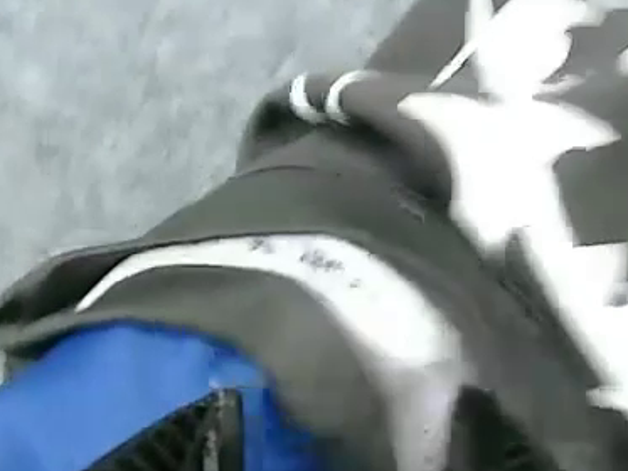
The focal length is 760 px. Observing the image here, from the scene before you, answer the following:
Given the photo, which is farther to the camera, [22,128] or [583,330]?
[583,330]

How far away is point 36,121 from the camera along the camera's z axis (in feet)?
0.61

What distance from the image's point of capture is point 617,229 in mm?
246

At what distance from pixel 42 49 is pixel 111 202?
41 mm

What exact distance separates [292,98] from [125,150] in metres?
0.04

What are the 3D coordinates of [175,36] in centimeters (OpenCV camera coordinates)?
(-3.4, -5.0, 19.0)

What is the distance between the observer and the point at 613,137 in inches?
9.86

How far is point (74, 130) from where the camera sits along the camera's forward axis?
18.7cm

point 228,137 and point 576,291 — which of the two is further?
point 576,291

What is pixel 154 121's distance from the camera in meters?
0.19

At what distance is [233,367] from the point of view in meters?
0.13

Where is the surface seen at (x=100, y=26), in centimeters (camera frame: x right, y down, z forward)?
(-5.3, -5.2, 18.7)

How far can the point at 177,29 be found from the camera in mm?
190

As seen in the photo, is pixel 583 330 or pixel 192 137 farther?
pixel 583 330

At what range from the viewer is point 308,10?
0.19 metres

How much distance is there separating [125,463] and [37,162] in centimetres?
10.6

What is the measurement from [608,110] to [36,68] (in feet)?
0.57
